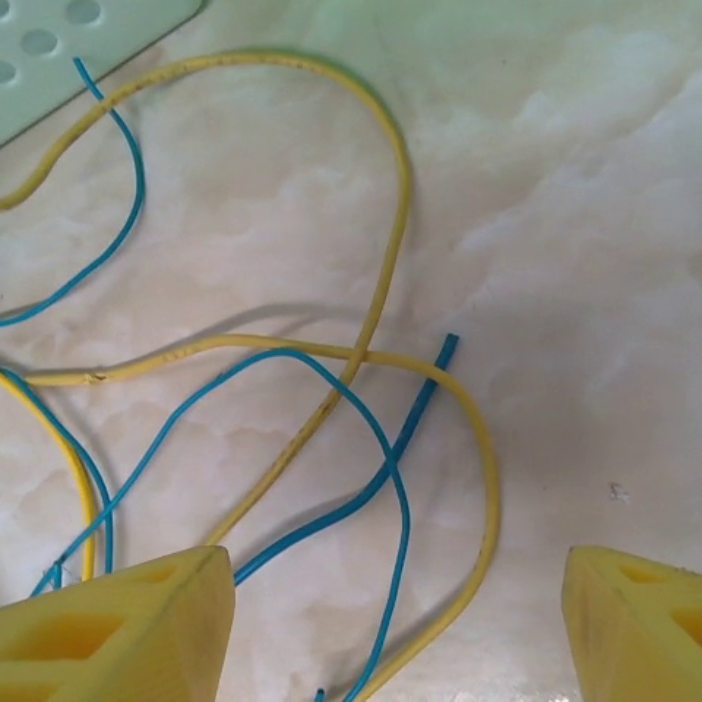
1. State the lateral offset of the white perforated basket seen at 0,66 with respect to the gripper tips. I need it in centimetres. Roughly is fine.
11 cm to the left.
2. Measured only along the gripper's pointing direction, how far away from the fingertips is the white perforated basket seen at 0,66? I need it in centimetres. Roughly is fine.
Approx. 10 cm.
